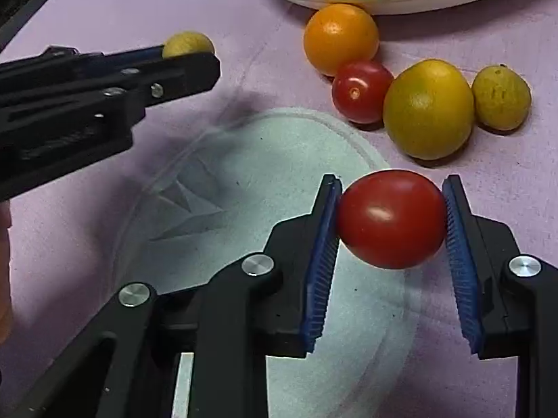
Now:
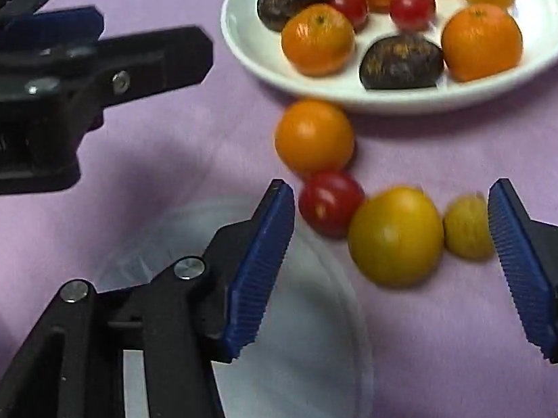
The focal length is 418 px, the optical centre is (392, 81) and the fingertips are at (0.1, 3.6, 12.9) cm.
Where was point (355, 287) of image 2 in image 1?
[392, 166]
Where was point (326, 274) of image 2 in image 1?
[363, 159]
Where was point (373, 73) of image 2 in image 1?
out of view
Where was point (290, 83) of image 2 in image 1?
out of view
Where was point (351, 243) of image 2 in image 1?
[386, 122]
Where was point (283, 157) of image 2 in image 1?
[312, 60]
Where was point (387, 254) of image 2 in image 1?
[421, 123]
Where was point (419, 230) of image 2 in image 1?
[450, 95]
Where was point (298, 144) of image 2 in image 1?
[326, 40]
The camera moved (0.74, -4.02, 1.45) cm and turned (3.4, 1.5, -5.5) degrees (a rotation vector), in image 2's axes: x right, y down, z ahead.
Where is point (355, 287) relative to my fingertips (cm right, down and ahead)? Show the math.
Same point in image 1: (392, 166)
Lens distortion: too large to triangulate
Estimated depth ≈ 16.2 cm
Right of the camera ≈ -1.6 cm
Down from the camera ≈ 8.8 cm
From the fingertips = (right, down, depth) - fingertips = (-1.6, 8.8, 16.2) - (0.1, 3.6, 12.9) = (-1.7, 5.2, 3.3) cm
If I closed now, would that point be between the fingertips? no
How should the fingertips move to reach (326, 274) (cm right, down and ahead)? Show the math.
Same point in image 1: (363, 159)
Lens distortion: too large to triangulate
Estimated depth ≈ 16.7 cm
Right of the camera ≈ -2.9 cm
Down from the camera ≈ 8.4 cm
From the fingertips = (right, down, depth) - fingertips = (-2.9, 8.4, 16.7) - (0.1, 3.6, 12.9) = (-3.0, 4.8, 3.8) cm
If I closed now, would that point be between the fingertips? no
